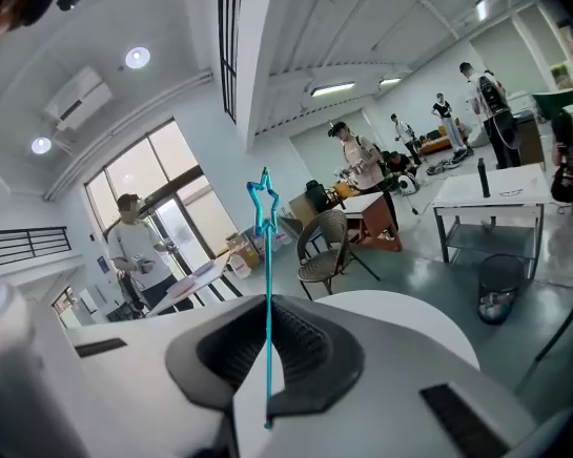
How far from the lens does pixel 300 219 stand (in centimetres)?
399.2

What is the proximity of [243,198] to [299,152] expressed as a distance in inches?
78.31

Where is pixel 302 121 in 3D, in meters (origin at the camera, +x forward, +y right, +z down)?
(3.966, 0.500, -3.060)

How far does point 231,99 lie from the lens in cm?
263.7

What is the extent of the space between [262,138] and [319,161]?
171.4 centimetres

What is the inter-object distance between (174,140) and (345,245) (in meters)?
4.813

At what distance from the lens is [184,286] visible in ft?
3.614

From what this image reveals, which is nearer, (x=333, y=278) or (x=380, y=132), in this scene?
(x=333, y=278)

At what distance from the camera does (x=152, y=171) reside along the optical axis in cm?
321.6

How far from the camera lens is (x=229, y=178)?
11.840 ft

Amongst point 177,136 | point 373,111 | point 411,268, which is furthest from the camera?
point 373,111

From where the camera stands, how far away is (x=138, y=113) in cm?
231.7

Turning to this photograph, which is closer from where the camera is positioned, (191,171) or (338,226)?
(338,226)

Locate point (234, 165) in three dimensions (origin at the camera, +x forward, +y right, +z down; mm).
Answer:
(3606, -1263, -1574)

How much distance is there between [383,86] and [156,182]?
6.765m

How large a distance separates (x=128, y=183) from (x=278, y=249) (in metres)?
4.440

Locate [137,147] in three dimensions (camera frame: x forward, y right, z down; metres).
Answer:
(2.989, -4.143, -2.243)

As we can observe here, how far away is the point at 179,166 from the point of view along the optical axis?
342.1 cm

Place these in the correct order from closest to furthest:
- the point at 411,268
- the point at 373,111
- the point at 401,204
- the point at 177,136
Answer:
the point at 411,268 → the point at 401,204 → the point at 177,136 → the point at 373,111

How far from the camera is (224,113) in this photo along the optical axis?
3386mm

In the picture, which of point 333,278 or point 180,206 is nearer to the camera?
point 333,278

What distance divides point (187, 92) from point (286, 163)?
3.423 m

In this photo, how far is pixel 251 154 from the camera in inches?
145.18
